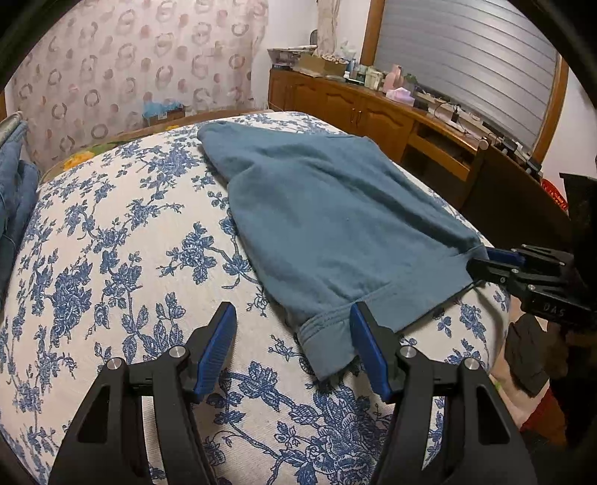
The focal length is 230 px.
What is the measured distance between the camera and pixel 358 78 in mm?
1337

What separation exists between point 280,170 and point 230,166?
0.05 meters

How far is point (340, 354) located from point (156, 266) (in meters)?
0.13

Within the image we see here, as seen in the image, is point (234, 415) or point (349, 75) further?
point (349, 75)

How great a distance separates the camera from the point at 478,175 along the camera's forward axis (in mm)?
500

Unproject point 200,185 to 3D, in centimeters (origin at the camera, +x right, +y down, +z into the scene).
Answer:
(-8.7, -6.2, 20.1)

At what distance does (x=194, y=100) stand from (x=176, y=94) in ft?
0.57

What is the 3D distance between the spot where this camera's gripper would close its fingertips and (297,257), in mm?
35

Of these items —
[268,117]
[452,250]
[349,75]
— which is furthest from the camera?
[349,75]

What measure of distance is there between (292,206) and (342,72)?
1.81 meters

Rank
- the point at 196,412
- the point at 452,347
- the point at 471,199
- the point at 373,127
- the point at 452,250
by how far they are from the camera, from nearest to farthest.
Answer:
the point at 196,412
the point at 452,347
the point at 452,250
the point at 471,199
the point at 373,127

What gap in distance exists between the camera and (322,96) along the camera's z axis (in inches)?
53.87

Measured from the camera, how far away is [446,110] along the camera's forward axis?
1018 millimetres

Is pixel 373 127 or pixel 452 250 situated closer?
pixel 452 250

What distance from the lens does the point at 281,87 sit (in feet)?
5.42

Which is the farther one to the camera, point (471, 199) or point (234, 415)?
point (471, 199)

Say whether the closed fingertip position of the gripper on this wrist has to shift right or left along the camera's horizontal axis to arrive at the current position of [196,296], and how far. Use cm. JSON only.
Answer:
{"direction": "left", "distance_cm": 5.7}

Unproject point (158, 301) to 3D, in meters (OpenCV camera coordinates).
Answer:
(-0.081, 0.030, 0.121)

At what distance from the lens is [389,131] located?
3.616 ft

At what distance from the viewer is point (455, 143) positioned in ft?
2.71

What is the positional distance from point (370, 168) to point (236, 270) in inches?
6.49

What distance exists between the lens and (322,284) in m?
0.13

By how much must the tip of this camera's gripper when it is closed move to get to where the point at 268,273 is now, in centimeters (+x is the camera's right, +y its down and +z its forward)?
(-1.4, -2.2, 0.8)

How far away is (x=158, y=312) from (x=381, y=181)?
0.21 metres

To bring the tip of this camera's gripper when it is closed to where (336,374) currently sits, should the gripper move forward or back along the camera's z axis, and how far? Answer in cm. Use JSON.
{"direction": "back", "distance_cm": 2.2}

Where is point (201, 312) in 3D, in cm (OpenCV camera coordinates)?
(-5.3, 3.5, 12.2)

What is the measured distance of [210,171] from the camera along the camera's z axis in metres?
0.22
